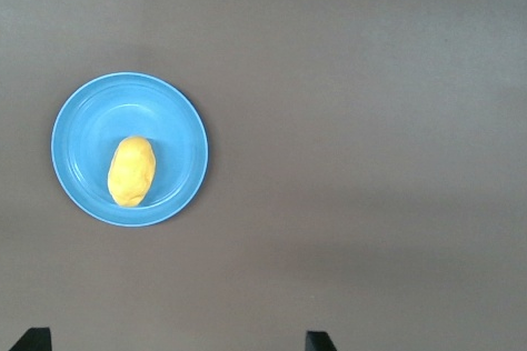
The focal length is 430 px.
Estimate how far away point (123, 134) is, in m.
0.561
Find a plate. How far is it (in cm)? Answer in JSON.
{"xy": [181, 124], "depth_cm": 55.6}
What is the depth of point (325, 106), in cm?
56.0
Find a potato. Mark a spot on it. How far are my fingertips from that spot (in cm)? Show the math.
Where the fingertips would meet: pixel (182, 339), depth ≈ 16.4 cm
Potato: pixel (131, 172), depth ≈ 51.8 cm
Ahead = object depth - fingertip depth = 51.8 - 16.4 = 35.4 cm
Right of the fingertips ≈ -8.4 cm
Down from the fingertips ≈ -7.2 cm
Distance = √(ahead² + right² + down²) = √(35.4² + (-8.4)² + (-7.2)²) = 37.1 cm
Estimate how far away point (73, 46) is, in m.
0.542
